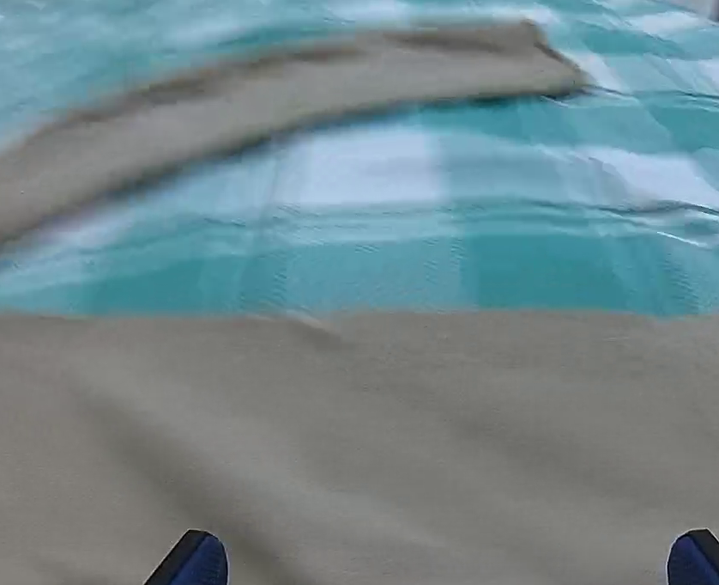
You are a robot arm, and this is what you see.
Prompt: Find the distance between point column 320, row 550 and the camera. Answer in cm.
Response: ~11 centimeters

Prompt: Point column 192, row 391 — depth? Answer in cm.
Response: ~17 centimeters

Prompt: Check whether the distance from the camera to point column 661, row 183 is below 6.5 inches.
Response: no

